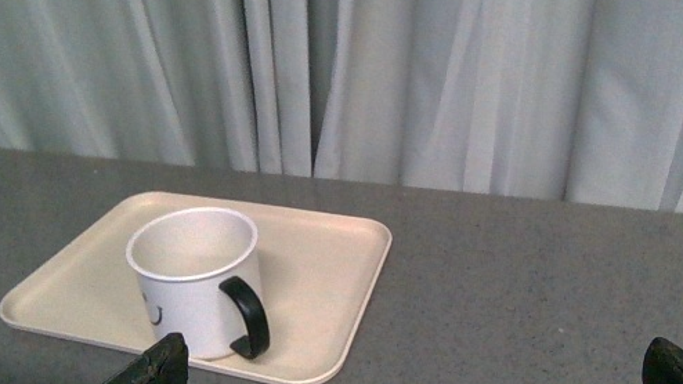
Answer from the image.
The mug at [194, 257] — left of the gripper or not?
yes
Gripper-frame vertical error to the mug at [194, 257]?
17.8 cm down
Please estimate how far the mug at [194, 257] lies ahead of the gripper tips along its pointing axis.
30.5 cm
